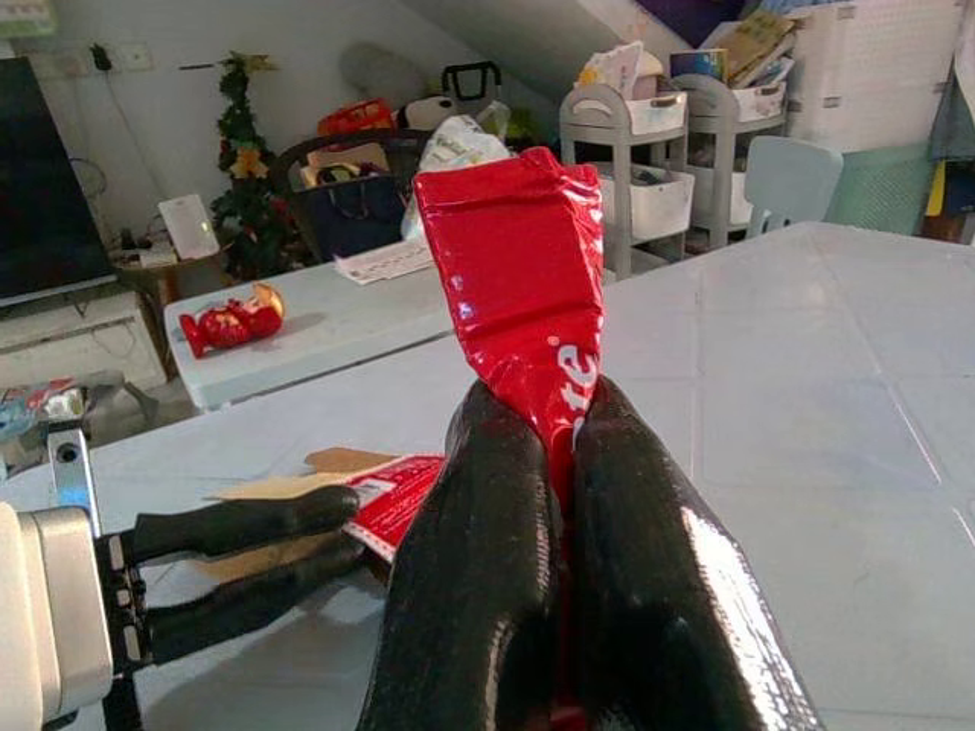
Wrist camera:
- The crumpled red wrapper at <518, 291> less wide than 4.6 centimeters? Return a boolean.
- True
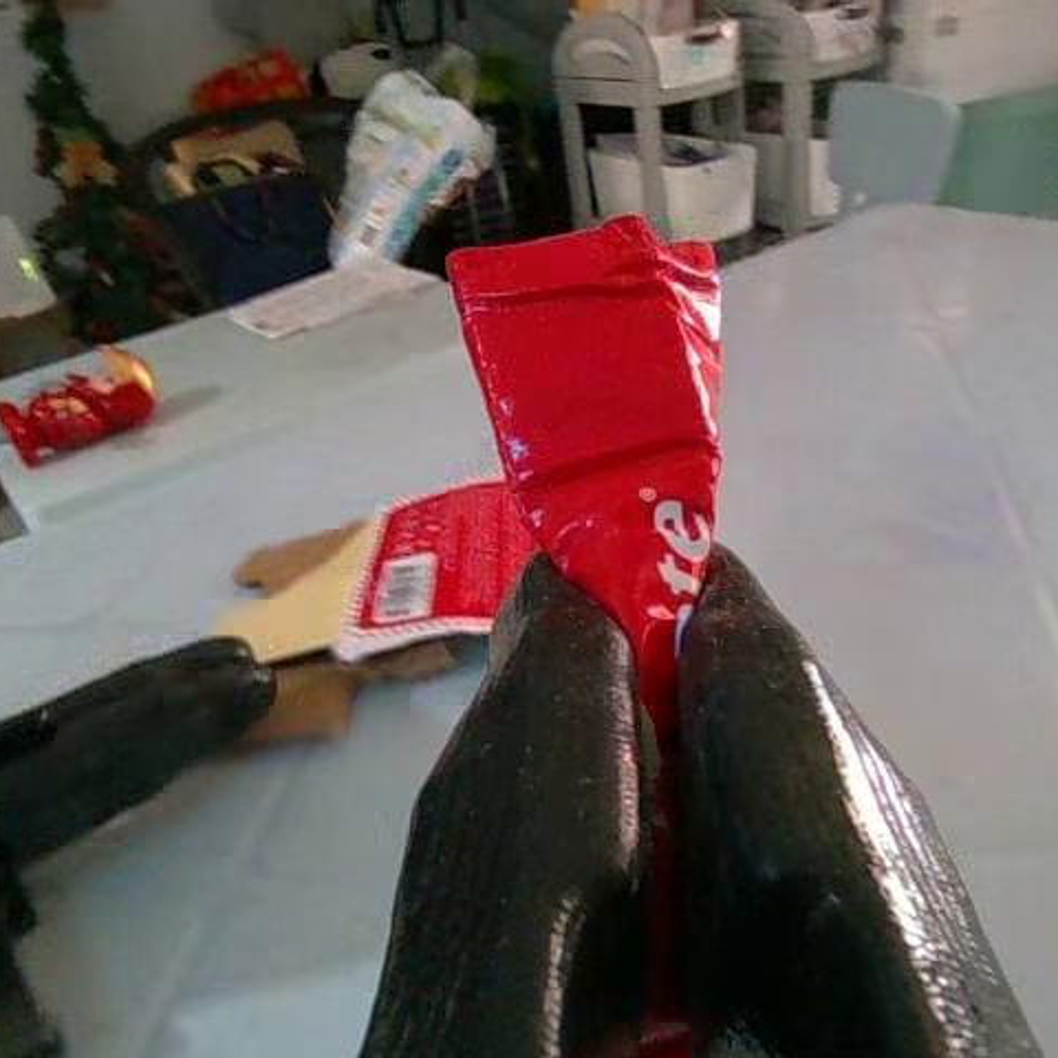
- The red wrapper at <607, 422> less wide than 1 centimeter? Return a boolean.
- False
